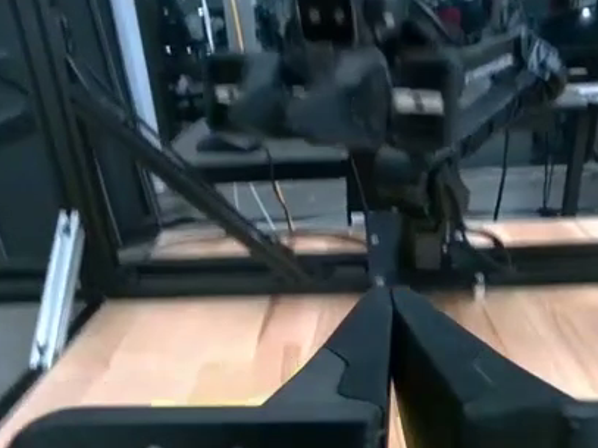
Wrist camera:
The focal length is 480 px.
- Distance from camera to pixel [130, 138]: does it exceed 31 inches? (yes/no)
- No.
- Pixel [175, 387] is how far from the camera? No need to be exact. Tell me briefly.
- It's roughly 16 inches from the lens.
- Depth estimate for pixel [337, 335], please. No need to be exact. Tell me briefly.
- That's 3 inches.
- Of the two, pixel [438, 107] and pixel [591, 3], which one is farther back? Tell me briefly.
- Pixel [591, 3] is farther.
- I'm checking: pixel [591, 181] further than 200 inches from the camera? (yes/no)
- No.
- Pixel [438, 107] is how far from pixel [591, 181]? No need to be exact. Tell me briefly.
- Looks like 128 inches.
